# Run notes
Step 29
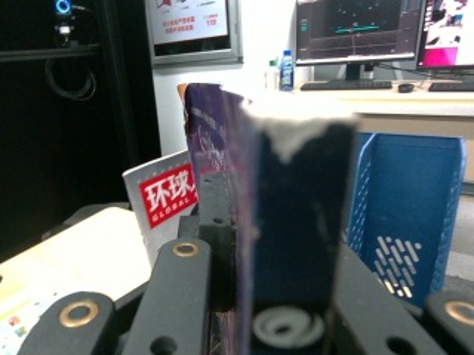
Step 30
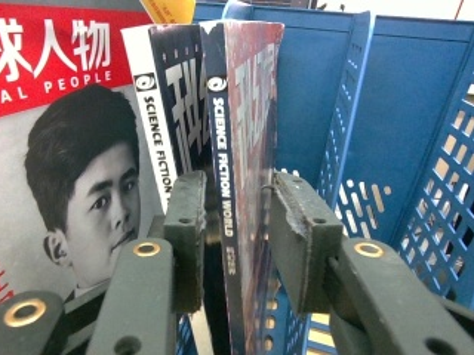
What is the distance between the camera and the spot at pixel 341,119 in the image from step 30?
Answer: Looks like 0.2m.
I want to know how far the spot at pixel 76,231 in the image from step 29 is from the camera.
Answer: About 0.8m from the camera.
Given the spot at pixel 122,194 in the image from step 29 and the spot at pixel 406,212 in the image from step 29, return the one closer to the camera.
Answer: Going with the spot at pixel 406,212 in the image from step 29.
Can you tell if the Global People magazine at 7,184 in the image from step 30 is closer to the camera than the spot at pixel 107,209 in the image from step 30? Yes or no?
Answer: yes
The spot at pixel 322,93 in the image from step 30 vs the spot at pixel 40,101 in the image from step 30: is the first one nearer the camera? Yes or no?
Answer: no
